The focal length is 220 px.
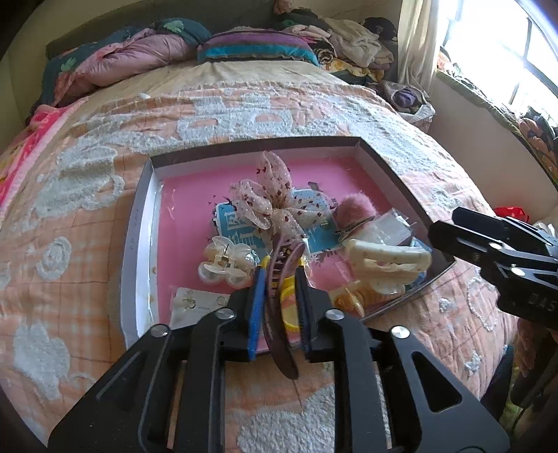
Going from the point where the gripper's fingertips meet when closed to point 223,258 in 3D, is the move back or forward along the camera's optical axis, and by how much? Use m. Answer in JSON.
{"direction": "forward", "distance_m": 0.030}

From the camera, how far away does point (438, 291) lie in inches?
7.31

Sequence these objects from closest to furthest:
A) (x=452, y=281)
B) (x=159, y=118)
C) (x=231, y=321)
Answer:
1. (x=231, y=321)
2. (x=452, y=281)
3. (x=159, y=118)

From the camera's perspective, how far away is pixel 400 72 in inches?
46.95

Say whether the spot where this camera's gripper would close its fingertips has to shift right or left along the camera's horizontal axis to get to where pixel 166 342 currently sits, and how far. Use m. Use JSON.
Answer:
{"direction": "left", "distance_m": 0.039}

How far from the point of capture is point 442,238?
4.18 inches

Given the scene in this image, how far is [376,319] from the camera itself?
0.17m

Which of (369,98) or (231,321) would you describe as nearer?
(231,321)

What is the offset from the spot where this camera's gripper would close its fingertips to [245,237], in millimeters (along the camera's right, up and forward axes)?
(-31, 20, 72)

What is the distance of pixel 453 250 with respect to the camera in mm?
99

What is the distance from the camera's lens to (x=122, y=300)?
0.389 feet

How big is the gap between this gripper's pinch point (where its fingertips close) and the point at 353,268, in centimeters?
7.0

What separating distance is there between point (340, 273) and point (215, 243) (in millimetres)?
115

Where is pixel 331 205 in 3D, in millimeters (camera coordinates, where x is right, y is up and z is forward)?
(61, 19, 242)

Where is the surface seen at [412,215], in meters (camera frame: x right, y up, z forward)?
(0.161, 0.008, 0.223)

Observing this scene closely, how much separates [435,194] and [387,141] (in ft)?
0.51

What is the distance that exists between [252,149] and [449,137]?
1728 millimetres

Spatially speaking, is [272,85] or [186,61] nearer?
[272,85]

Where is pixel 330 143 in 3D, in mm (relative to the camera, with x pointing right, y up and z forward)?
(74, 113, 289)

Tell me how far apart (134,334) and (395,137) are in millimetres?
534

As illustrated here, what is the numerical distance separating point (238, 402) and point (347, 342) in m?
0.12

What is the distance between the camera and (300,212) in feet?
0.67

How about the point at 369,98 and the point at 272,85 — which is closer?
the point at 272,85

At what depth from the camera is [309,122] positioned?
15.37 inches

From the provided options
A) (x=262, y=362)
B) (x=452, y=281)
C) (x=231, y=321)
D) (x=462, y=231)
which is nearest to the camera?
(x=231, y=321)

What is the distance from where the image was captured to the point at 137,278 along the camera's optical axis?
0.15 meters

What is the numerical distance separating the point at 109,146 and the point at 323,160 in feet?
1.26
